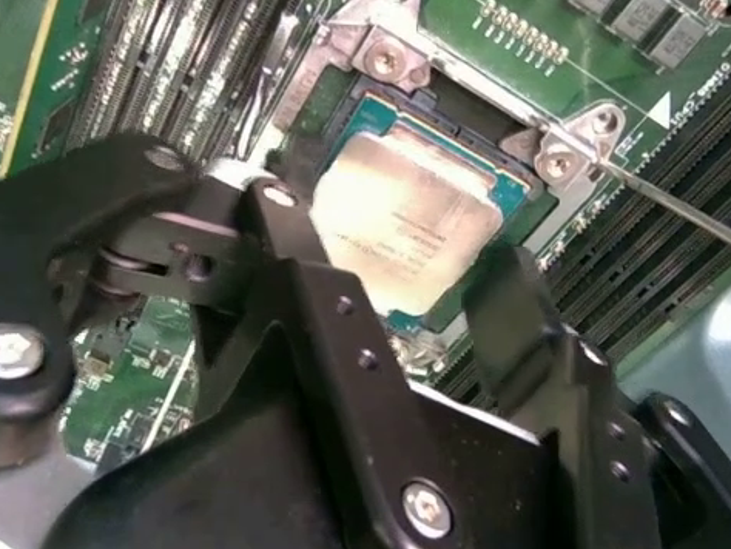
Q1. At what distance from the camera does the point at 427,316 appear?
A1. 0.169 m

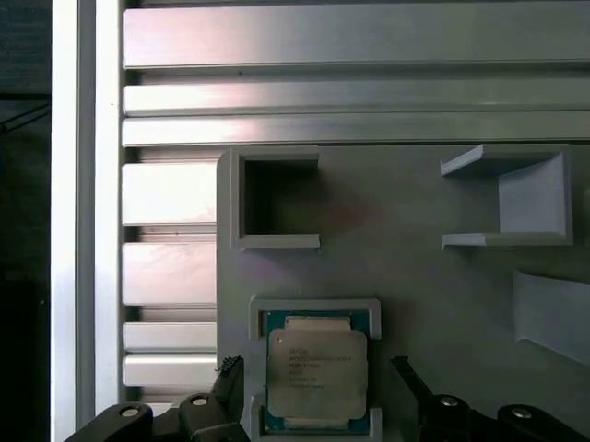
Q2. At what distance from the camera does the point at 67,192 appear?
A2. 0.183 m

